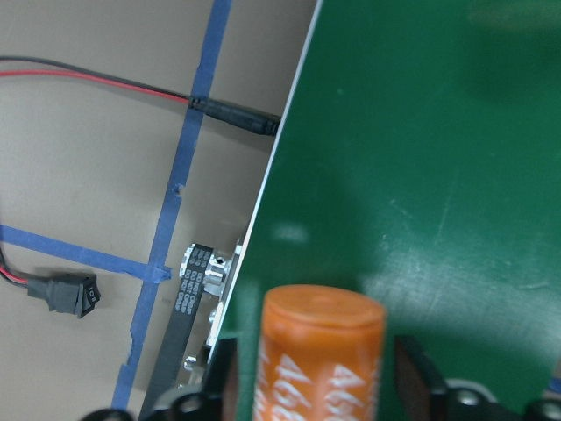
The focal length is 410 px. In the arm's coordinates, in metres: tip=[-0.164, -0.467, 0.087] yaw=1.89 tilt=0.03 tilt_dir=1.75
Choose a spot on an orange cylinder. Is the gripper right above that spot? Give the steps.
Orange cylinder: pixel (322, 332)
Spot straight below the gripper: (314, 357)
Error right in the image ≈ 0.001 m
Error up in the image ≈ 0.019 m
Image right, in the arm's axes = (cos(yaw), sin(yaw)) = (cos(1.89), sin(1.89)) = (-0.314, 0.949)
Image up, in the arm's axes = (-sin(yaw), cos(yaw)) = (-0.949, -0.314)
Move = error right × image right + error up × image up = 0.001 × (-0.314, 0.949) + 0.019 × (-0.949, -0.314) = (-0.018, -0.005) m
Goal = tip + move = (-0.164, -0.467) + (-0.018, -0.005) = (-0.182, -0.472) m
Distance to move = √((-0.018)² + (-0.005)²) = 0.019 m
Lined up (within 0.02 m)? 0.019 < 0.02, so yes
